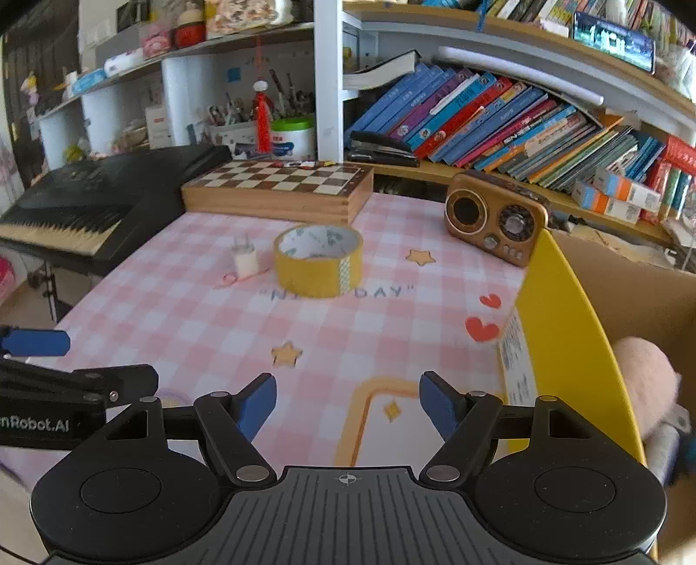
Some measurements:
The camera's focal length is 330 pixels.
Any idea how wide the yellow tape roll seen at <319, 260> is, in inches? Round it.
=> 3
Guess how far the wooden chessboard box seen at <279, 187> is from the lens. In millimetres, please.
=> 421
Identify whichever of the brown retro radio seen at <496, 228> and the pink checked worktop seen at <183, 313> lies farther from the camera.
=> brown retro radio
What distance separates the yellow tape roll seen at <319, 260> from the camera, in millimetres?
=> 290
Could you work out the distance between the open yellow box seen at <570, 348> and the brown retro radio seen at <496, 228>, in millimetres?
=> 249
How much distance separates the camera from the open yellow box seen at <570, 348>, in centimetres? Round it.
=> 14
